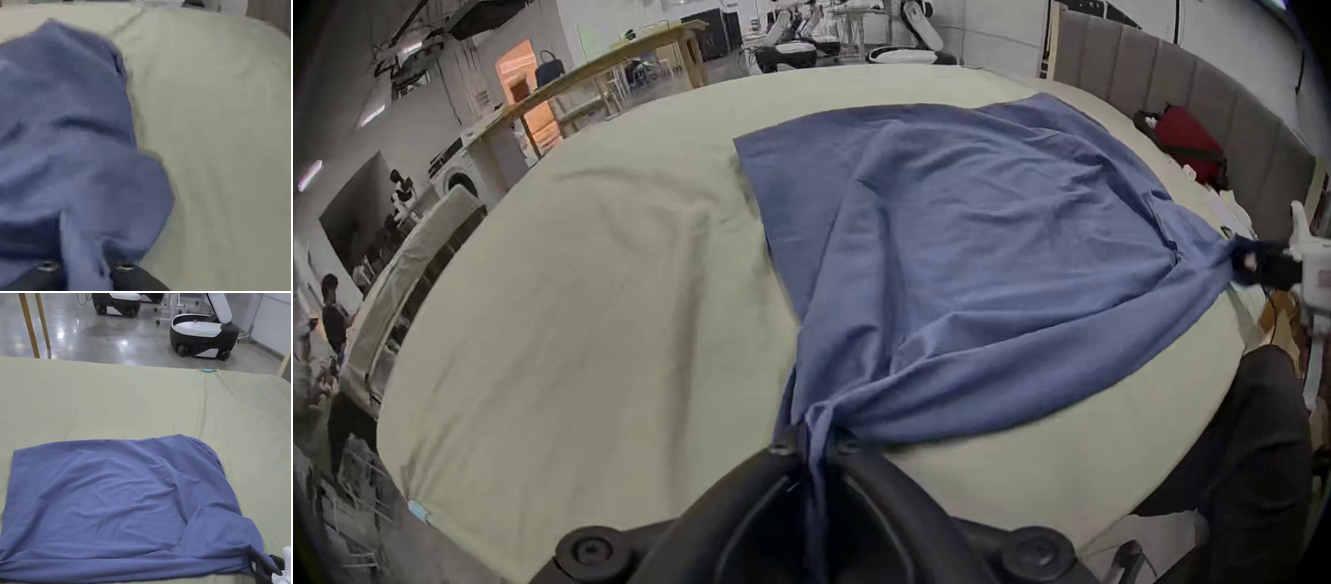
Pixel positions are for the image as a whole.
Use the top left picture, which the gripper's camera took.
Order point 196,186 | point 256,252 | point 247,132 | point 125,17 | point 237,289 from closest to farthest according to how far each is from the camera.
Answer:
point 237,289 → point 256,252 → point 196,186 → point 247,132 → point 125,17

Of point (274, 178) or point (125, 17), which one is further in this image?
point (125, 17)

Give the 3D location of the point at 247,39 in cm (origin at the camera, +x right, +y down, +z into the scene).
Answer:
(28.3, -27.6, 61.0)

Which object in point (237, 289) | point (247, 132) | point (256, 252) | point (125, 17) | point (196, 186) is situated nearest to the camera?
point (237, 289)

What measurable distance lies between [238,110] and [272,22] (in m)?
0.731

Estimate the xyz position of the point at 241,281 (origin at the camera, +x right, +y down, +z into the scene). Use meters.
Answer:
(0.072, 0.094, 0.156)

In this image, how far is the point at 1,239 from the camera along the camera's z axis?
0.140m

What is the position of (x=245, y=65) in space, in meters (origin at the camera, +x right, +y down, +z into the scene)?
(0.198, -0.150, 0.451)

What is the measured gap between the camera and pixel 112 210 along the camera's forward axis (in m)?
0.170

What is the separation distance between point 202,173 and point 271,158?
0.091 meters

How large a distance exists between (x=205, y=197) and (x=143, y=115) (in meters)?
0.119

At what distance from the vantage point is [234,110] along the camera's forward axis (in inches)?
12.42

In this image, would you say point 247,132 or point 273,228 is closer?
point 273,228

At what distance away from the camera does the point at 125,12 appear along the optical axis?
72.1 cm

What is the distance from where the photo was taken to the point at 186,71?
15.32 inches

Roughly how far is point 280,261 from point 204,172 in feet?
0.337

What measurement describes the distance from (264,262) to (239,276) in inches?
1.04

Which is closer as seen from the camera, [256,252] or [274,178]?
[256,252]

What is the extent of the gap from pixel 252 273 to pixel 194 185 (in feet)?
0.289

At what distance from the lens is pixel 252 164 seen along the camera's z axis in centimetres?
24.5

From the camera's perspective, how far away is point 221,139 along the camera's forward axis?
267 mm

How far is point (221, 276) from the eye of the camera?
0.158m

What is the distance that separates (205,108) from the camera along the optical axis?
0.310m
